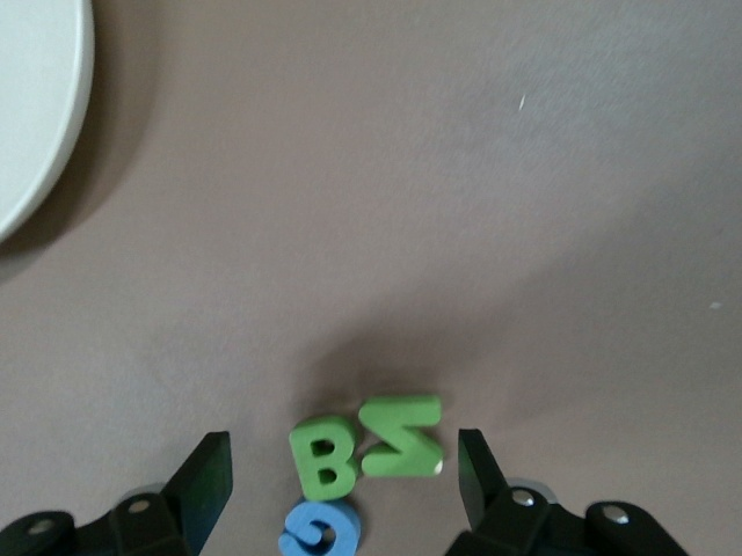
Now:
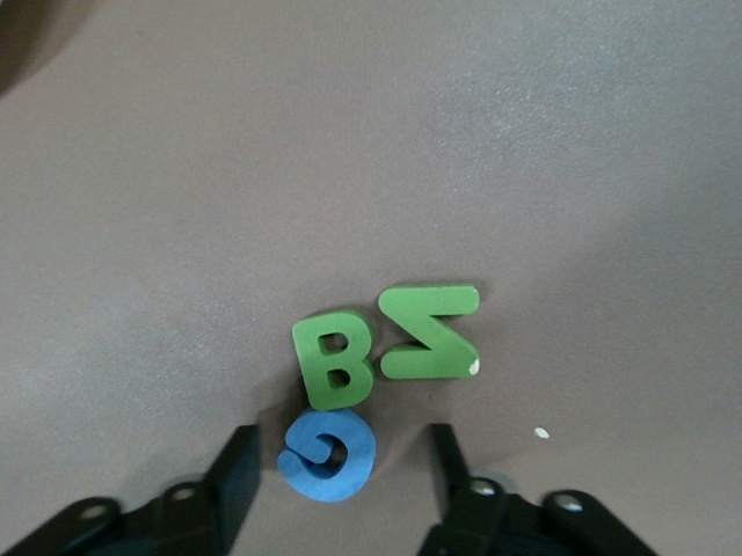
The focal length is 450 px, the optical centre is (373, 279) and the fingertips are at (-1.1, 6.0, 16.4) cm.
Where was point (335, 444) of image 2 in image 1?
[325, 529]
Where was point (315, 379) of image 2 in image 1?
[308, 476]
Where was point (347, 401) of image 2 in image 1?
[334, 494]
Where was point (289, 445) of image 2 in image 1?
[288, 528]
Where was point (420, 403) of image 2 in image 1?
[396, 495]
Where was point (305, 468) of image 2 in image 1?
[301, 548]
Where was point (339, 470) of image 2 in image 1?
[328, 551]
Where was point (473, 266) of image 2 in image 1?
[438, 380]
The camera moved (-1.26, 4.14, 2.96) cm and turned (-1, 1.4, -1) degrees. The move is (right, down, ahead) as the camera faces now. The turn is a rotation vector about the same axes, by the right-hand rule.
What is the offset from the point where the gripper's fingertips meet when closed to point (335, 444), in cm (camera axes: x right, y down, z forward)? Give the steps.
In image 1: (325, 529)
Lens distortion: small
With the camera's turn undone = (325, 529) rotated by (1, -1.4, 1) degrees = (310, 519)
Shift in y = 519 - 444 = 75 px
Pixels from centre = 519 - 279 = 240 px
Depth = (focal length * move down - pixels from centre * move ahead) / shift = (450 * 4.14 - 240 * 2.96) / 75 = (1863 - 710.4) / 75 = 1152.6 / 75 = 15.4 cm
Right of the camera = (x - centre x) * depth / focal length = (335 - 373) * 15.4 / 450 = -1.3 cm
Down from the camera = (y - centre y) * depth / focal length = (444 - 279) * 15.4 / 450 = 5.6 cm
From the fingertips = (right, down, depth) - fingertips = (-1.3, 5.6, 15.4) - (-1.1, 6.0, 16.4) = (-0.2, -0.4, -1.0) cm
Would closing now pinch that exact spot? yes
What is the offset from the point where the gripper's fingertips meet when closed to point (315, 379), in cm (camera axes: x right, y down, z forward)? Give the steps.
In image 1: (308, 476)
Lens distortion: small
With the camera's turn undone = (308, 476) rotated by (1, -1.4, 1) degrees = (294, 466)
Shift in y = 466 - 379 = 87 px
Pixels from centre = 466 - 279 = 187 px
Depth = (focal length * move down - pixels from centre * move ahead) / shift = (450 * 4.14 - 187 * 2.96) / 87 = (1863 - 553.52) / 87 = 1309.48 / 87 = 15.1 cm
Right of the camera = (x - centre x) * depth / focal length = (315 - 373) * 15.1 / 450 = -1.9 cm
Down from the camera = (y - centre y) * depth / focal length = (379 - 279) * 15.1 / 450 = 3.4 cm
From the fingertips = (right, down, depth) - fingertips = (-1.9, 3.4, 15.1) - (-1.1, 6.0, 16.4) = (-0.8, -2.6, -1.3) cm
Would closing now pinch that exact spot? no
